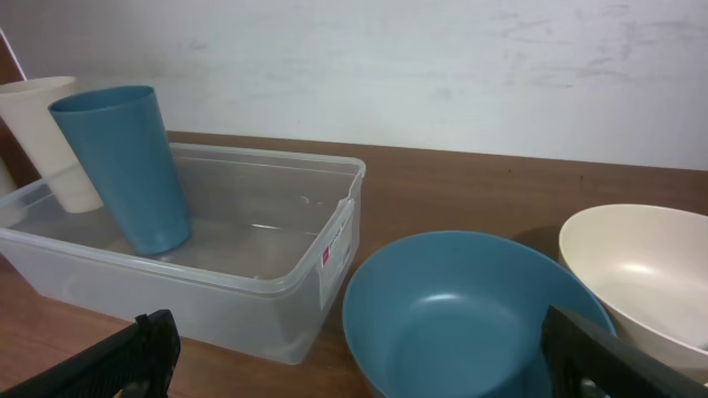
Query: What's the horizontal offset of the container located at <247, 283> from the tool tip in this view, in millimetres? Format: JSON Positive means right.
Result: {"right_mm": -66}
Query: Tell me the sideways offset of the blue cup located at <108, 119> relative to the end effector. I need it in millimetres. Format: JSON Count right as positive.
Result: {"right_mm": -215}
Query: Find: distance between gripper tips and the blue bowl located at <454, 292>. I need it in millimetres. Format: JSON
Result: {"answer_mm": 240}
